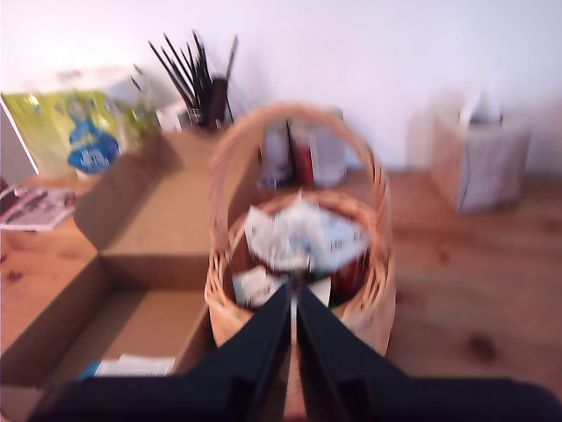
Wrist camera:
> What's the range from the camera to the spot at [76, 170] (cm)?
84.5 cm
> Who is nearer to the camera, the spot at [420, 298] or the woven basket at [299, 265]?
the woven basket at [299, 265]
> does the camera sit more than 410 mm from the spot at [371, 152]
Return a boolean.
false
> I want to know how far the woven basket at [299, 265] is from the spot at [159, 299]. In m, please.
0.276 m
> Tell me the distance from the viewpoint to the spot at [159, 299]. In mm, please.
537 mm
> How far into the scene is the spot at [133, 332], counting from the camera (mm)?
493 mm
